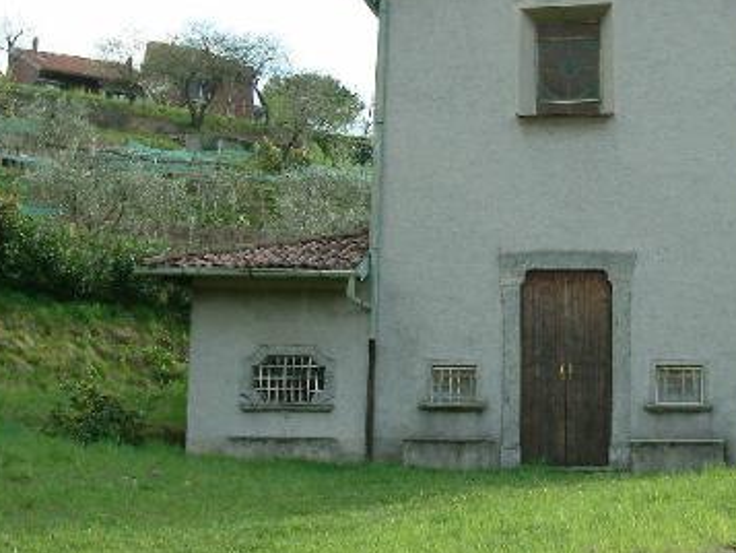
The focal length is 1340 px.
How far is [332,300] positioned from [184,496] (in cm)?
451

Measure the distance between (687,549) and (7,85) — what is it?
52919 mm

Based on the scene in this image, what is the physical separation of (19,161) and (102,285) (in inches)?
612

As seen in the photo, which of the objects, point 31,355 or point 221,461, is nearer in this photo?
point 221,461

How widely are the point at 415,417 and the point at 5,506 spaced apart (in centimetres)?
604

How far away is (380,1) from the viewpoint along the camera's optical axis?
18.2 metres

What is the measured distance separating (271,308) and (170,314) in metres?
7.36

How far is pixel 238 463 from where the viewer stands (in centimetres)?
1671

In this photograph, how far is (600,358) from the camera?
17034 millimetres

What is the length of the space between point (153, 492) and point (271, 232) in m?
20.6

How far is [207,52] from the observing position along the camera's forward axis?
62821mm

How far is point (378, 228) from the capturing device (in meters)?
17.6

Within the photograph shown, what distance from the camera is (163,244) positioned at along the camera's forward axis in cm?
2782

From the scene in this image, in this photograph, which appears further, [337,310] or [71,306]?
[71,306]

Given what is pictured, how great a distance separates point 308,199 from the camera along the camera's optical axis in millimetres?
36342

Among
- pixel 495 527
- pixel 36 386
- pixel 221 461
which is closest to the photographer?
pixel 495 527

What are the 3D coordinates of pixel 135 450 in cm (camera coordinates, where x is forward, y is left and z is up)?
(1705, 291, -218)

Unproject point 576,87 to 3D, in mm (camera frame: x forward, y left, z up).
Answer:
(17512, -2749, 2494)

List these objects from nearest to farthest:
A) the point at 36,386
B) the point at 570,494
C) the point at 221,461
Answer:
the point at 570,494 → the point at 221,461 → the point at 36,386

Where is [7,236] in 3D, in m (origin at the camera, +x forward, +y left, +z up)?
(23.59, 6.22, 0.70)

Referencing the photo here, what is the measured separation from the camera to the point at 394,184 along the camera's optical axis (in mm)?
17636

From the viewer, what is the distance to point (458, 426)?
674 inches

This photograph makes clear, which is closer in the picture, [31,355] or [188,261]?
[188,261]
